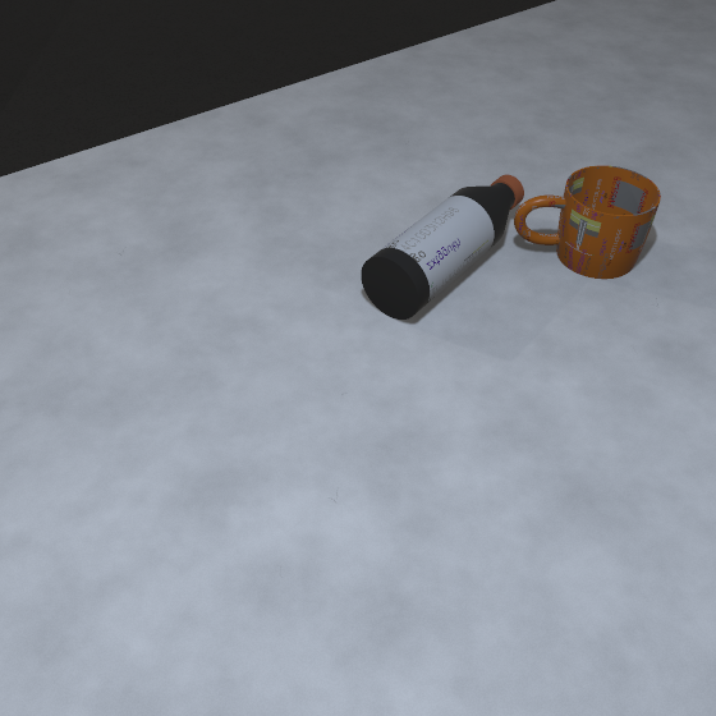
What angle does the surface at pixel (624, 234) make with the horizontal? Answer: 89 deg
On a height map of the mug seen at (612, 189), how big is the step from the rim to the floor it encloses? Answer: 5.9cm
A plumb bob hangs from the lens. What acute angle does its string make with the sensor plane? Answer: 44 deg
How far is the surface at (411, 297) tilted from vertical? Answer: 1 deg
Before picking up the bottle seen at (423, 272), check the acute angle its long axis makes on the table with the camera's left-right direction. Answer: 51 deg
